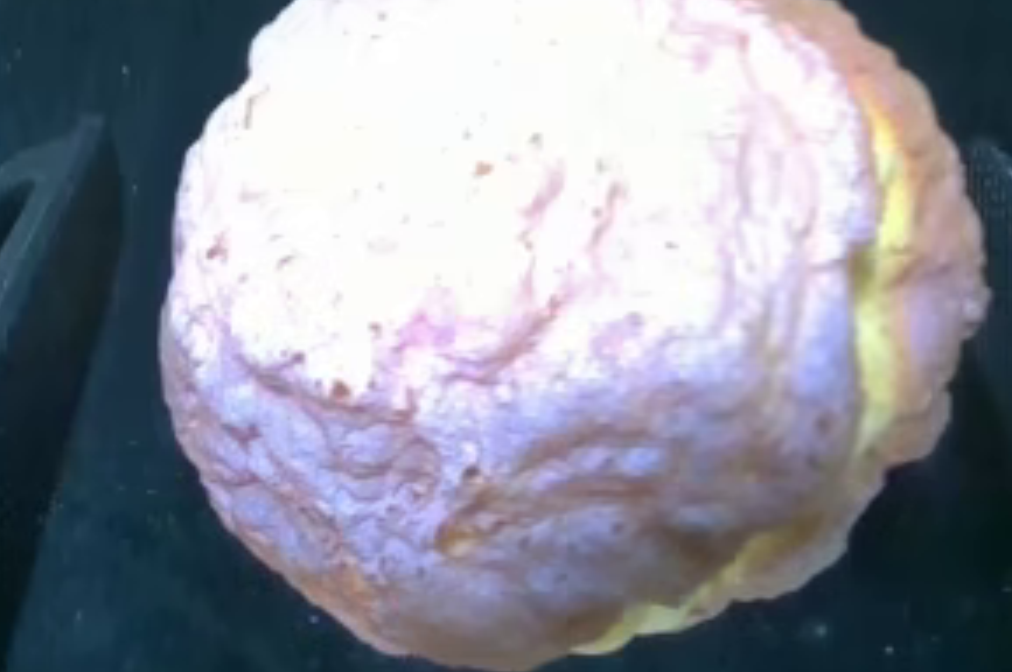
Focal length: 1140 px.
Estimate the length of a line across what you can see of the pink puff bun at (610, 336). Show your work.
Actual span ≈ 6.5 cm
Endpoints: (260, 33), (845, 539)
Span in the image = √((845 - 260)² + (539 - 33)²) = 773 px
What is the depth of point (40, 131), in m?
0.139
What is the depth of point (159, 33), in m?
0.137
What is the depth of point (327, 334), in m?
0.084
